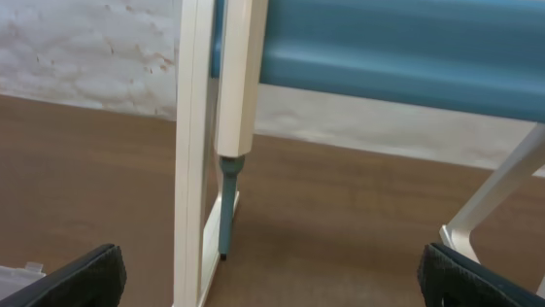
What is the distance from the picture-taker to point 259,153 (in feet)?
1.691

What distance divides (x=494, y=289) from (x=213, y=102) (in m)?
0.205

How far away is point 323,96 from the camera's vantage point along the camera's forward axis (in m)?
0.522

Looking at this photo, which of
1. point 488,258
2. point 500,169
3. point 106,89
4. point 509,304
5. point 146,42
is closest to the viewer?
point 509,304

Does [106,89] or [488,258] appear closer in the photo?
[488,258]

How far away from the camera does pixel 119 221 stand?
37.3cm

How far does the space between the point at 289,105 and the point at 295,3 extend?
13.06 inches

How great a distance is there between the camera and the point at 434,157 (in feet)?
1.788

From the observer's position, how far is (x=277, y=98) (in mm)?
533

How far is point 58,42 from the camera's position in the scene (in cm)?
53.4

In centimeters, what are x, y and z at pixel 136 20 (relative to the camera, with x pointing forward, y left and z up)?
(49.6, 21.5, 20.9)

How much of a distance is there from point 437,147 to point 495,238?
0.179 m

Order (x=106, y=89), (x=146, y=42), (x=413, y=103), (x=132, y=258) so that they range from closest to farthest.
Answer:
1. (x=413, y=103)
2. (x=132, y=258)
3. (x=146, y=42)
4. (x=106, y=89)

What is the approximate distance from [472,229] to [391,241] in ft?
0.387

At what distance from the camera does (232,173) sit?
8.38 inches

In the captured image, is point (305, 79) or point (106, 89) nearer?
point (305, 79)

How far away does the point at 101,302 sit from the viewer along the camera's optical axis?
86 millimetres

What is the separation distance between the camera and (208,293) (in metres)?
0.308

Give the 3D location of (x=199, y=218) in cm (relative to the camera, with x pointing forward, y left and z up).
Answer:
(26.0, 6.0, -5.3)

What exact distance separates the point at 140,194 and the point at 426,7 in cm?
37.4

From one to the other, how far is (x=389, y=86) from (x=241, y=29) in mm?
103

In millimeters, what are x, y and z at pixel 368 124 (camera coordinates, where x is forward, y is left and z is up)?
(534, -161, 48)

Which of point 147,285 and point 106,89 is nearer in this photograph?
point 147,285
